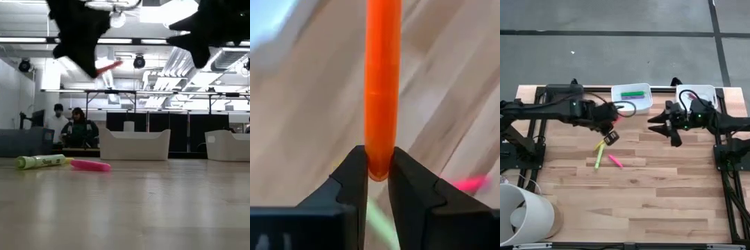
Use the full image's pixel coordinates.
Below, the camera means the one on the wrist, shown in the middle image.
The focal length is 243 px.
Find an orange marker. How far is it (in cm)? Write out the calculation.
Pixel: (382, 78)
Endpoints: (365, 80), (398, 81)
Size in the image = sqrt((398 - 365)**2 + (81 - 80)**2) = 33 px
Physical size ~ 1.2 cm
Depth = focal length * physical size / size in the image = 243 * 1.2 / 33 = 8.8 cm
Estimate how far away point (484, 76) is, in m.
0.284
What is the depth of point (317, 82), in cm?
28.2
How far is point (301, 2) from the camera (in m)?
0.247
